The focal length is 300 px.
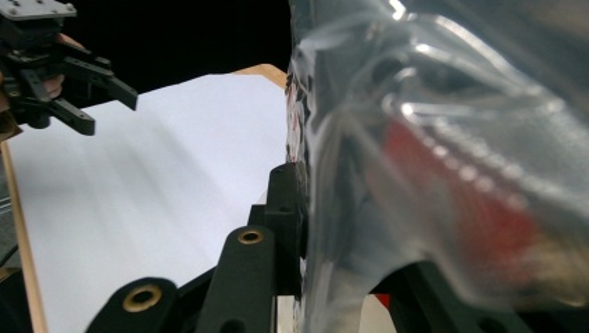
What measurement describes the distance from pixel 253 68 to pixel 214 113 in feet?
0.772

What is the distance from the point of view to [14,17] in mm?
276

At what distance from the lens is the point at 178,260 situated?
372mm

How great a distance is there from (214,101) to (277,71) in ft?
0.737

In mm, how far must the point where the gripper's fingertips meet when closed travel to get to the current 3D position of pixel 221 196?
360

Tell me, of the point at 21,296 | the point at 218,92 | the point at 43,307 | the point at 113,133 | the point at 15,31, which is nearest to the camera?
the point at 15,31

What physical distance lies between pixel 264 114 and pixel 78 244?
0.380 metres

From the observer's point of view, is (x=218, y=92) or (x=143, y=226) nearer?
(x=143, y=226)

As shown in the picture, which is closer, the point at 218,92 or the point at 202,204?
the point at 202,204

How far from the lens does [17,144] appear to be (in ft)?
1.656

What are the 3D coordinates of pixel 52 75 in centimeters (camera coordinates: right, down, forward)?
(-27.0, -10.2, 33.5)

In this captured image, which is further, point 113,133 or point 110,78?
point 113,133

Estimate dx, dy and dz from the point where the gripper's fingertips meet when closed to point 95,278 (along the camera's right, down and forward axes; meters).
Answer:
(-0.240, 0.124, 0.236)

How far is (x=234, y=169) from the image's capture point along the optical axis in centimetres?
49.3

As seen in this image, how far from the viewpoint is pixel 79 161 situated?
0.483 m

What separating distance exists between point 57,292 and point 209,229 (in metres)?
0.175

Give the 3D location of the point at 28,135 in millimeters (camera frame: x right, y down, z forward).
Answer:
(-463, -55, 523)

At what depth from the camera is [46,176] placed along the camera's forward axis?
1.502 feet

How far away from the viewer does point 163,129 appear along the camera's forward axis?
559mm

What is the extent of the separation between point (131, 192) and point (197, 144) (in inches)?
5.38

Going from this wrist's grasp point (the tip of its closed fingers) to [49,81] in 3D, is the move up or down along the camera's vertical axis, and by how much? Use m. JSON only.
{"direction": "up", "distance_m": 0.102}

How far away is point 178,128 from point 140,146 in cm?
7.5

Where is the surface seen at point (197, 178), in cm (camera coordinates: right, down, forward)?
(-15.1, 1.8, 47.4)

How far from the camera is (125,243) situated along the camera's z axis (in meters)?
0.383

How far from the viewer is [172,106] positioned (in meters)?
0.616

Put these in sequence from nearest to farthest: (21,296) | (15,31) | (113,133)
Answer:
(15,31)
(21,296)
(113,133)
